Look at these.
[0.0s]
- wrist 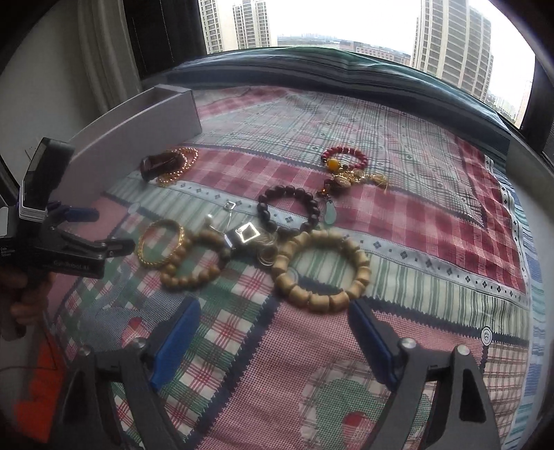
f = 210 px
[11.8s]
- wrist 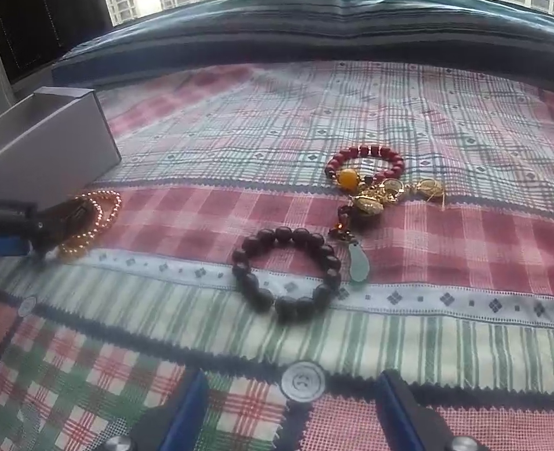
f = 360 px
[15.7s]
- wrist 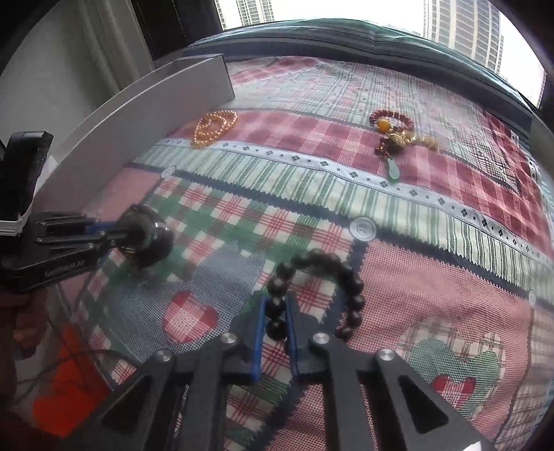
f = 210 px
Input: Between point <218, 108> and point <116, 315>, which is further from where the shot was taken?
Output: Point <218, 108>.
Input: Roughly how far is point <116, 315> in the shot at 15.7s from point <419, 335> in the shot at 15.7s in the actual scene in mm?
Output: Roughly 259mm.
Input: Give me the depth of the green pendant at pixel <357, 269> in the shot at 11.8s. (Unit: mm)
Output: Roughly 220mm.
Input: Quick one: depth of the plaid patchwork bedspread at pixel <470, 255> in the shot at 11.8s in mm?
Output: Roughly 216mm.
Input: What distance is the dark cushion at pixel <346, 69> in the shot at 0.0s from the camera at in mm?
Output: Roughly 384mm.
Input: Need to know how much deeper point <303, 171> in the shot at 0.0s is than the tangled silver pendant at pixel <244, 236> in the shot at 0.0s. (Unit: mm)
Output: Roughly 66mm.
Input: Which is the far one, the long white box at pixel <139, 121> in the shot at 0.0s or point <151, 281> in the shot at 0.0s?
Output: The long white box at pixel <139, 121> in the shot at 0.0s.
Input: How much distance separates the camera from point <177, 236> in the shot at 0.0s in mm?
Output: Roughly 228mm.
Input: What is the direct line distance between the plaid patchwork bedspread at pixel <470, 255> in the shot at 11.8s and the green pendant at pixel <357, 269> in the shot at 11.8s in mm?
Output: Roughly 81mm.
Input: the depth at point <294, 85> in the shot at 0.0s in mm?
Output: Roughly 478mm.
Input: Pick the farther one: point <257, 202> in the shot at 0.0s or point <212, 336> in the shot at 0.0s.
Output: Point <257, 202> in the shot at 0.0s.
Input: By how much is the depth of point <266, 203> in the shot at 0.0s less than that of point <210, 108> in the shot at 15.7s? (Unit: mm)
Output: 92mm.
